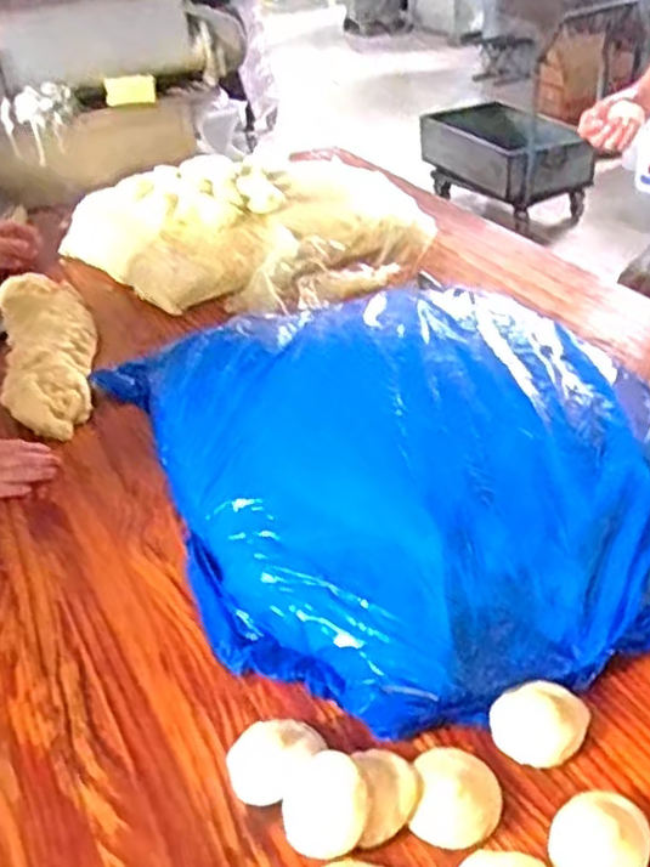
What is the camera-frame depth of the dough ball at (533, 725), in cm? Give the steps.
Edge pixels: (488, 724), (590, 724)
Real size across the line of sight ≈ 9.2 cm
Size in pixels = 590 - 488 = 102 px
Focal length ≈ 870 px
Depth = focal length * real size / size in pixels = 870 * 9.2 / 102 = 78.5 cm
